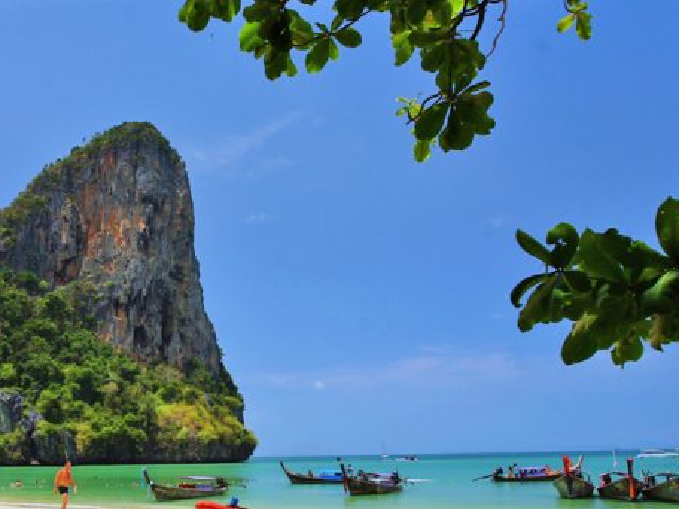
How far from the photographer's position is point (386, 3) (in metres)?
2.47

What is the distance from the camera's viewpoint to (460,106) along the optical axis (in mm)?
2369

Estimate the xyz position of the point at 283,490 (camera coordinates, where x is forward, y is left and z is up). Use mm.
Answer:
(37529, 3361, -13621)

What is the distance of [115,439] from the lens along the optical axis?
65.2 metres

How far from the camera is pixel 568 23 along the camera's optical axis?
3296 mm

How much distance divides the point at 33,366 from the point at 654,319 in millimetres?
74200

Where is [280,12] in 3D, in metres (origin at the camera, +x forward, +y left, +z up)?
(2.16, 0.21, 0.74)

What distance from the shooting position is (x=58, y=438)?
60.5 meters

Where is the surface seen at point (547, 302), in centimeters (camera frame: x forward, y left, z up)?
(165, -44, -12)

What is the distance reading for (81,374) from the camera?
221ft

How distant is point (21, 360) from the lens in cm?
6770

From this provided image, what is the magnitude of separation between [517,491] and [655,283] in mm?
39100

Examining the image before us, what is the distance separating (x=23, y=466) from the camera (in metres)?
58.2

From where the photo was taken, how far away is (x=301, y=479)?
42.2 m
